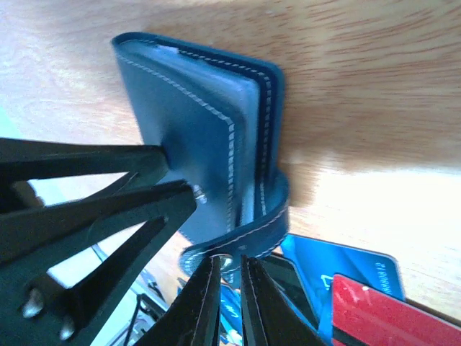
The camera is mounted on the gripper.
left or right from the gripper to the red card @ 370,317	Right
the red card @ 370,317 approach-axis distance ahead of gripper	1.1 centimetres
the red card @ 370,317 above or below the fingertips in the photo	Below
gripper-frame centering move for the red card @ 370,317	6.1 centimetres right; 3.7 centimetres down
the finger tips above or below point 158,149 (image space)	Below
